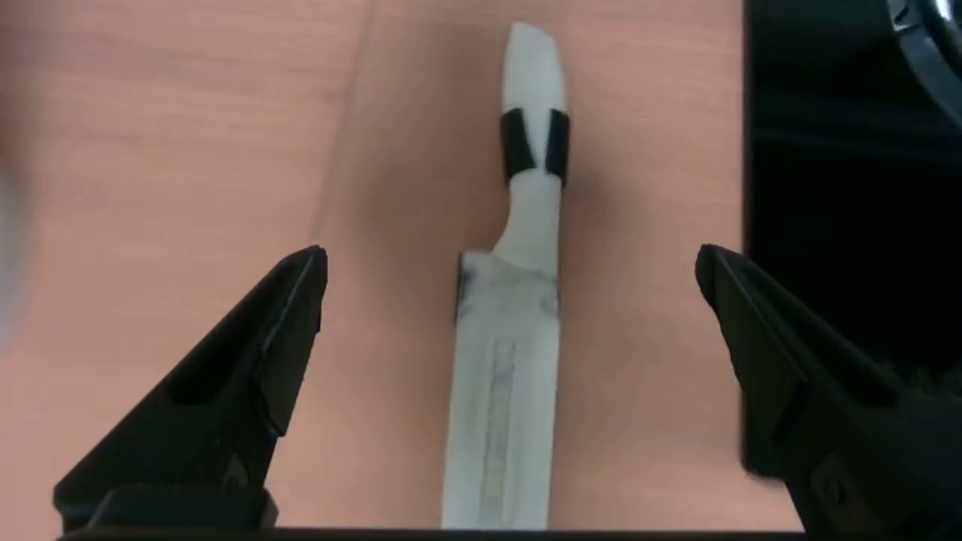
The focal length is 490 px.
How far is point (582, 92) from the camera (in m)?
0.26
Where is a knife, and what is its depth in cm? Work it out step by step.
Position in the image: (508, 392)
Edge pixels: (459, 274), (556, 281)
Apparent size = sqrt((556 - 459)^2 + (281 - 274)^2) = 97 px
True size ≈ 4.4 cm
Depth = focal length * true size / apparent size = 490 * 4.4 / 97 = 22.2 cm
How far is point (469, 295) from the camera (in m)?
0.22
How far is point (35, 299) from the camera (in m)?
0.23
